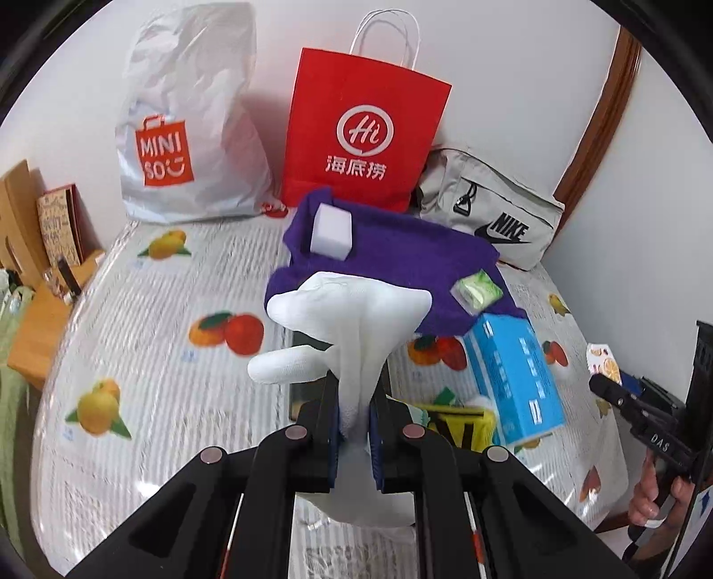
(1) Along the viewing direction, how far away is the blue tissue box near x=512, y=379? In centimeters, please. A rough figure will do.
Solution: Close to 25 centimeters.
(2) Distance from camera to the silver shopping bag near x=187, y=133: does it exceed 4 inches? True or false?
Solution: true
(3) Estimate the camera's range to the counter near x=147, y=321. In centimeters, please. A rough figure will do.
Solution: 25 centimeters or so.
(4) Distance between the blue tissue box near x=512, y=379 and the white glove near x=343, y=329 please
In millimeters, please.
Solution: Approximately 232 millimeters.
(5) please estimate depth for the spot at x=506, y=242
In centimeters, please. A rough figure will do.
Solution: Estimated at 47 centimeters.
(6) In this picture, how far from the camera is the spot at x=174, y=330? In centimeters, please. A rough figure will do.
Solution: The depth is 25 centimeters.
